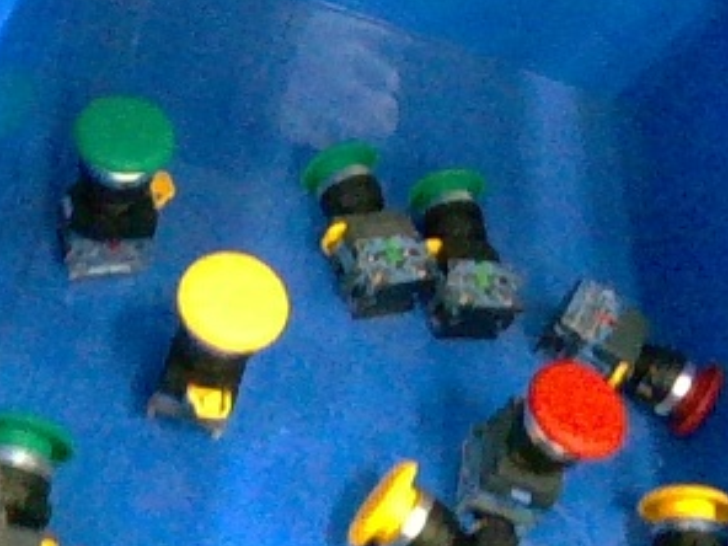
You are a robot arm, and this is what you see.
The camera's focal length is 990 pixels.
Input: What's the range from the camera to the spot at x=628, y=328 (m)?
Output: roughly 0.464 metres
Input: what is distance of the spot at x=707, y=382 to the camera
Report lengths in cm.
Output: roughly 45.0 centimetres
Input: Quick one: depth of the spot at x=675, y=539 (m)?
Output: roughly 0.399 metres
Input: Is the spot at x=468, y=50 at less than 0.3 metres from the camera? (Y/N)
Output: N
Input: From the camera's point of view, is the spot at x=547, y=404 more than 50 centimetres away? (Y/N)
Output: N
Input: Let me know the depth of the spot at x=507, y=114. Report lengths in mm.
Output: roughly 580 millimetres
